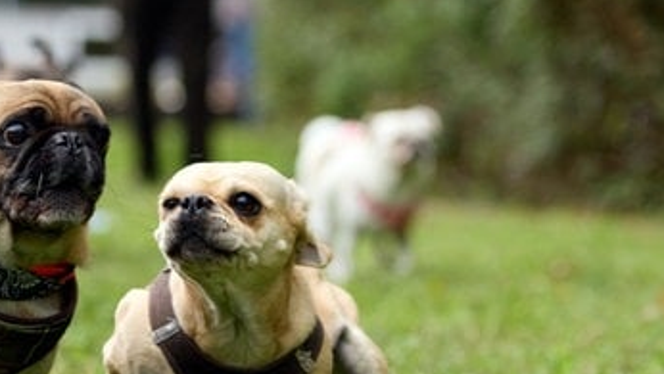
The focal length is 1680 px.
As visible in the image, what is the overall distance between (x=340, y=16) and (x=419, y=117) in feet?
28.7

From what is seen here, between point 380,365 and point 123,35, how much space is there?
8.46 metres

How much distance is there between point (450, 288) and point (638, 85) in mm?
5084

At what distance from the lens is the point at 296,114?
19.5 meters

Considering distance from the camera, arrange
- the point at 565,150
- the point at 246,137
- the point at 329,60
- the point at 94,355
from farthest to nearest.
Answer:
the point at 246,137 → the point at 329,60 → the point at 565,150 → the point at 94,355

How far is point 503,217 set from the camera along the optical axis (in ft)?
41.9

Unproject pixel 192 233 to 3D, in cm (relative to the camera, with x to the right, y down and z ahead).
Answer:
(-28, 9, 341)

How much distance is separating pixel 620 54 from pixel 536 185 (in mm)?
1665

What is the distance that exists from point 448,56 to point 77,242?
36.8ft

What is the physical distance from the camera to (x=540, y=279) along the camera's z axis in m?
8.47

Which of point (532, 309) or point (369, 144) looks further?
point (369, 144)

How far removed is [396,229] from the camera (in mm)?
8799

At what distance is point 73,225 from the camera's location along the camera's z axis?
11.5 ft

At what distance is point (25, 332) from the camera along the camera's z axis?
3501mm

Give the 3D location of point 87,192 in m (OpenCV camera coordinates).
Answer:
(-0.51, 0.01, 3.48)

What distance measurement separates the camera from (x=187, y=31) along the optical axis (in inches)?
463

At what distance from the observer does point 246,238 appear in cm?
346

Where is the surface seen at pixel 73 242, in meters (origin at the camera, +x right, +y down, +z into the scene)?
(-0.55, 0.12, 3.60)

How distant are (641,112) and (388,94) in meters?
3.82

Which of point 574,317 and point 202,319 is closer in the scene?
point 202,319

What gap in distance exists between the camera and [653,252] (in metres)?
9.90

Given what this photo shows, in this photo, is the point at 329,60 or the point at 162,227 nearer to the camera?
the point at 162,227

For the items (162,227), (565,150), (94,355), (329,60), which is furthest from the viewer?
(329,60)
